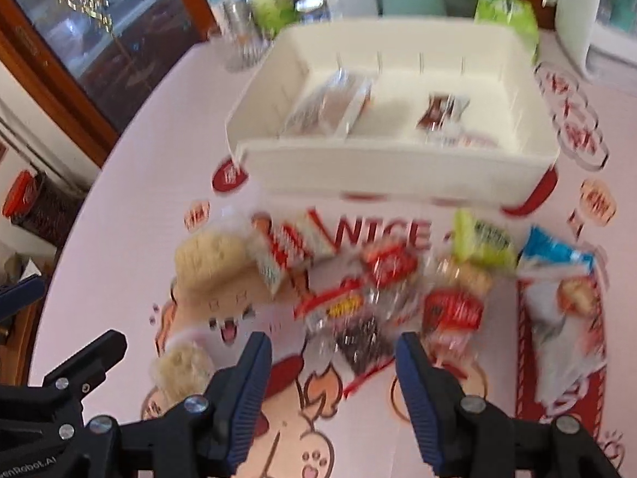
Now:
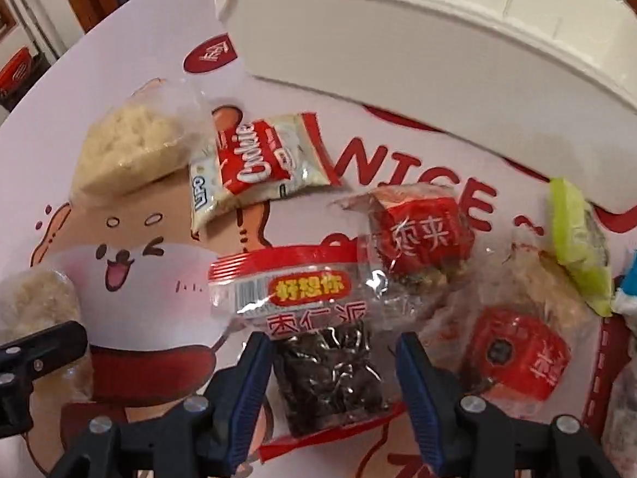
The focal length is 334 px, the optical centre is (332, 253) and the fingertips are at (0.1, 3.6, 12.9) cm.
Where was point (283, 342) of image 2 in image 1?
[339, 337]
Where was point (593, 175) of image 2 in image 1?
[491, 193]
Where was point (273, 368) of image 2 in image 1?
[334, 349]
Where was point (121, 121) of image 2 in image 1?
[200, 246]
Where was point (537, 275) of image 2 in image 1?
[454, 268]
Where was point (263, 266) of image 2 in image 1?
[315, 304]
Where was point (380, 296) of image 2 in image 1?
[376, 301]
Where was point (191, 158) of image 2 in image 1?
[255, 258]
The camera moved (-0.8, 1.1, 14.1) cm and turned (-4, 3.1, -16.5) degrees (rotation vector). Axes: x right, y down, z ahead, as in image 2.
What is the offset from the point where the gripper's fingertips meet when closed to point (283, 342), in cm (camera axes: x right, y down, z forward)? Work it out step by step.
In image 1: (339, 337)
Lens distortion: small
Corrected for the turn = (339, 337) rotated by (4, -3.1, 16.5) degrees = (301, 309)
Shift in y = 309 − 342 = -33 px
Pixels from centre = 309 − 253 = 56 px
Depth = (focal length × move down − pixels from centre × move ahead) ÷ shift = (334 × 1.1 − 56 × 14.1) ÷ (-33) = (367.4 − 789.6) ÷ (-33) = -422.2 ÷ (-33) = 12.8 cm
Right of the camera = (x − centre x) × depth ÷ focal length = (283 − 332) × 12.8 ÷ 334 = -1.9 cm
Down from the camera = (y − centre y) × depth ÷ focal length = (342 − 253) × 12.8 ÷ 334 = 3.4 cm
From the fingertips = (right, down, depth) − fingertips = (-1.9, 3.4, 12.8) − (0.1, 3.6, 12.9) = (-2.0, -0.2, -0.1) cm
If I closed now, would that point be between the fingertips? maybe
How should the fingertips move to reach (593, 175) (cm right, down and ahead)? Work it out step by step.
In image 1: (491, 193)
Lens distortion: too large to triangulate
Estimated depth ≈ 14.5 cm
Right of the camera ≈ 15.0 cm
Down from the camera ≈ -4.5 cm
From the fingertips = (right, down, depth) − fingertips = (15.0, -4.5, 14.5) − (0.1, 3.6, 12.9) = (14.9, -8.1, 1.6) cm
If I closed now, would that point be between the fingertips? no
